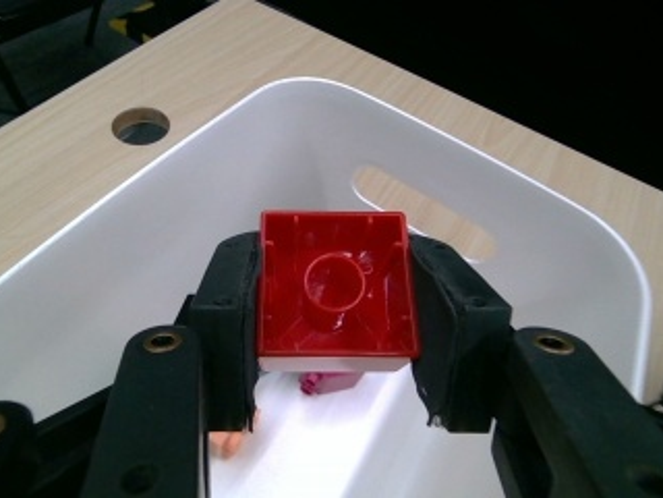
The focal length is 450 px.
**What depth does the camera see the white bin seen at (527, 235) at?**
218 millimeters.

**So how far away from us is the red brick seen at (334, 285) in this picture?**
97 millimeters.

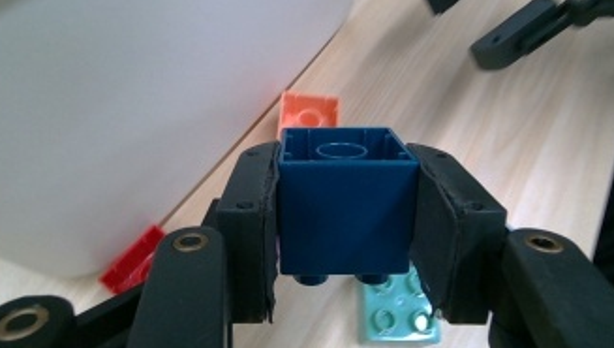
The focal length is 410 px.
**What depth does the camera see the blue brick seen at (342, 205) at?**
95 millimeters.

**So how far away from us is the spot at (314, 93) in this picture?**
247 millimeters.

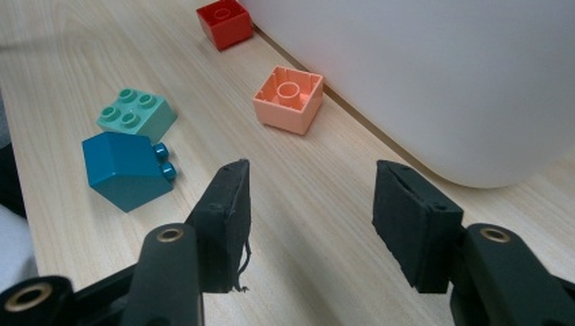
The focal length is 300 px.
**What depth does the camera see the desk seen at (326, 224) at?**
148 millimeters.

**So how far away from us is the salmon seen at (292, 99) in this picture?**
169 millimeters.

